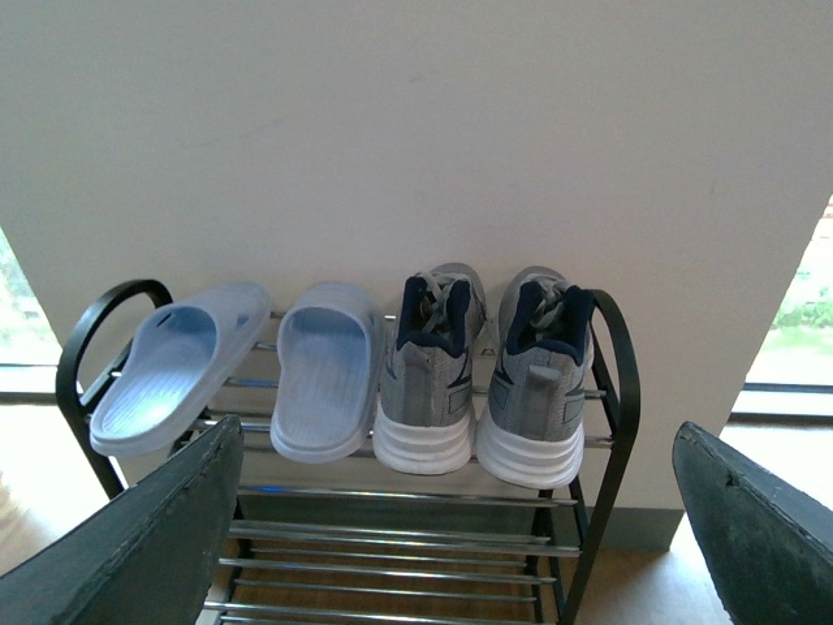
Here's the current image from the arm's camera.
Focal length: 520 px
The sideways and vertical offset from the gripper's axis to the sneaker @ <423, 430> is 0.1 in to the left and 8.1 in down.
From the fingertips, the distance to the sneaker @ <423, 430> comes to 12.0 in.
